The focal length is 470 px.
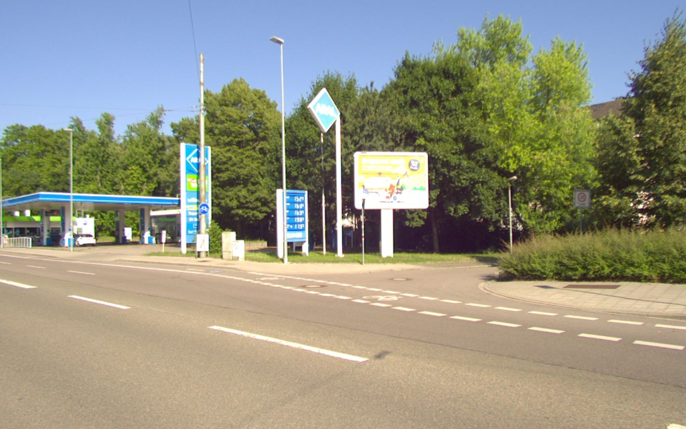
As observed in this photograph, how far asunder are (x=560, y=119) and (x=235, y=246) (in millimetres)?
19013

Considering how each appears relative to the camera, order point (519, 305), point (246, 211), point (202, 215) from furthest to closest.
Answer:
point (246, 211) > point (202, 215) > point (519, 305)

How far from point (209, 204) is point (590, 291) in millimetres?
24485

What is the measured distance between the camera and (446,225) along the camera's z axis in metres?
31.4

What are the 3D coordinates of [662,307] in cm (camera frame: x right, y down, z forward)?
(610, 173, 899)

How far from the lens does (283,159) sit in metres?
26.7

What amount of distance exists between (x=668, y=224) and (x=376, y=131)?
1382 centimetres

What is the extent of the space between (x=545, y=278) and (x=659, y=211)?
6.38m

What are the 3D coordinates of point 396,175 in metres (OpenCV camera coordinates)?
(2.76, -1.96, 24.39)

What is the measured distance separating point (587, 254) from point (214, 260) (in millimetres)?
18678

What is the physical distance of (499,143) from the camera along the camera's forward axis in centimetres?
2633

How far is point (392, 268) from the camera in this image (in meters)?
21.6

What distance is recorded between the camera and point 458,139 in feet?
87.5

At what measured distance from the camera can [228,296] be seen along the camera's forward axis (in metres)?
11.6

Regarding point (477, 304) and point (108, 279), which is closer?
point (477, 304)

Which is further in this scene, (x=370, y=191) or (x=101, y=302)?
(x=370, y=191)

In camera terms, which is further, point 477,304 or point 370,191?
point 370,191

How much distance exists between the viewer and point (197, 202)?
3029 cm

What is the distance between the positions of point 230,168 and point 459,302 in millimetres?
34568

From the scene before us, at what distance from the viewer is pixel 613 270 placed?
12.5 m

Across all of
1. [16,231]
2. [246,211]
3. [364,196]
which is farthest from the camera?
[16,231]

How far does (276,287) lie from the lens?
558 inches

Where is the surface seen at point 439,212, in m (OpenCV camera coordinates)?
(6.25, -0.15, 30.68)
